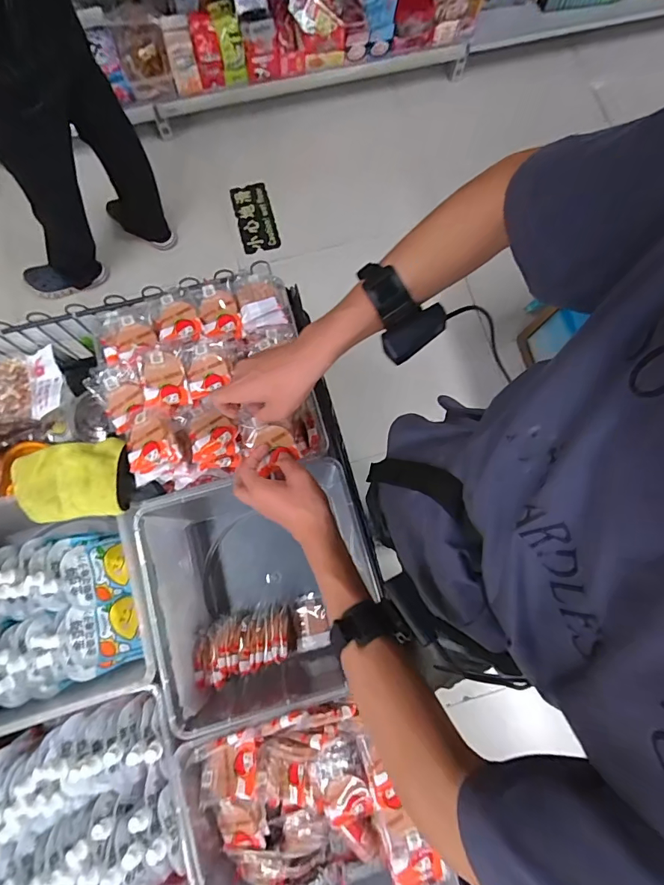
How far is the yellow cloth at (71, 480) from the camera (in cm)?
59.2
